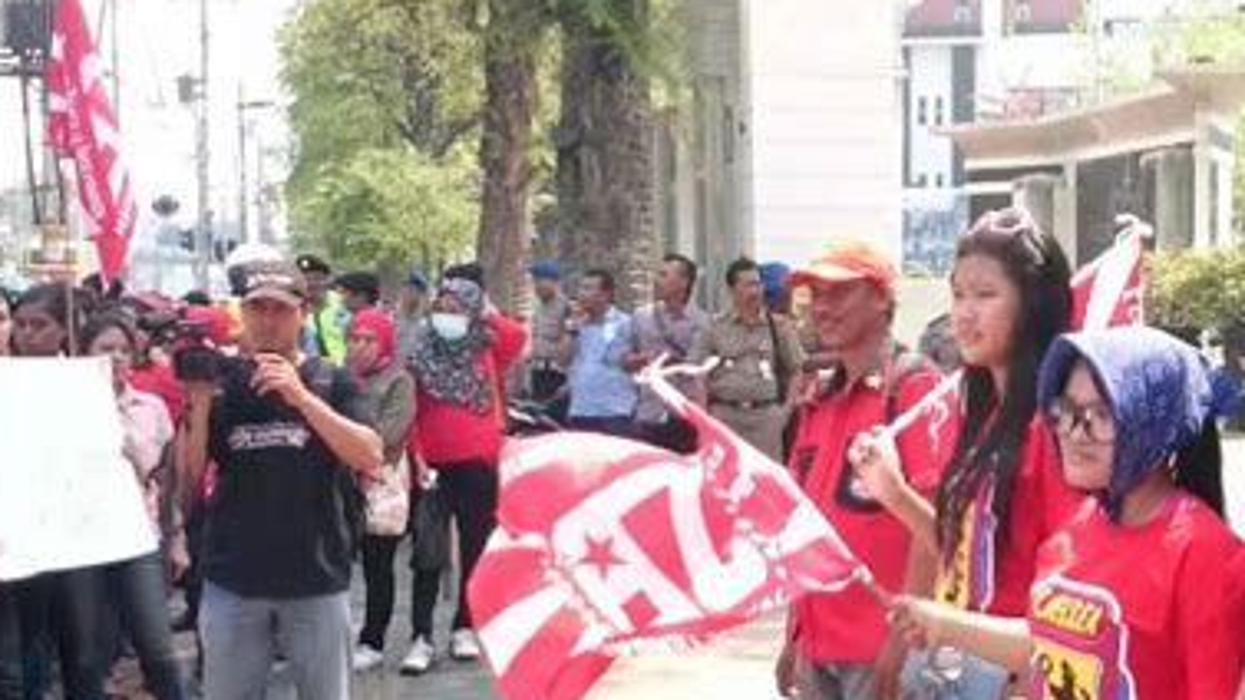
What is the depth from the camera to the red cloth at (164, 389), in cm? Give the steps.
Edges: (132, 367), (182, 416)
Actual size across the view ≈ 27.4 cm
Apparent size = √((182 − 132)² + (416 − 367)²) = 70 px
Focal length ≈ 2040 px
Distance from the camera = focal length × actual size ÷ apparent size = 2040 × 27.4 ÷ 70 = 798.5 cm
